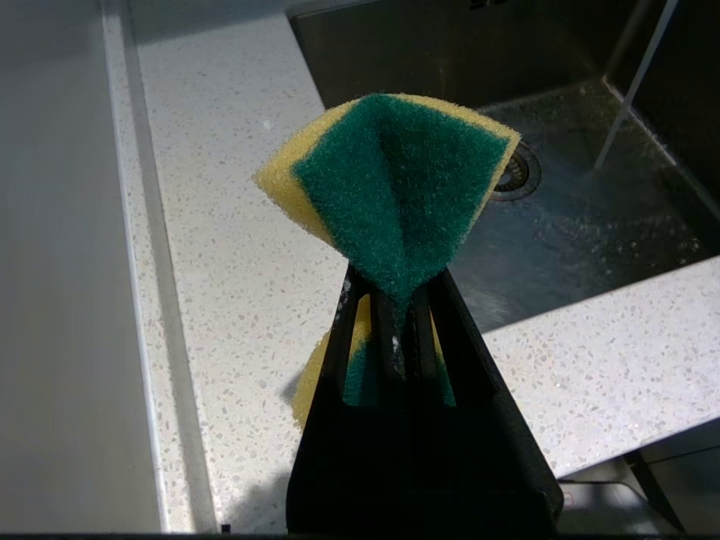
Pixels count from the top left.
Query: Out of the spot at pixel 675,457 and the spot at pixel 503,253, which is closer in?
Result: the spot at pixel 503,253
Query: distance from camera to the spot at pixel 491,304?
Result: about 24.1 inches
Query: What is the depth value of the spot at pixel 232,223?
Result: about 14.9 inches
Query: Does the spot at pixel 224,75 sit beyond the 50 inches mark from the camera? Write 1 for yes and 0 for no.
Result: 0
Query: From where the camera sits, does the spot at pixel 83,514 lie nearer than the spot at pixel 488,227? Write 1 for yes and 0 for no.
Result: 1
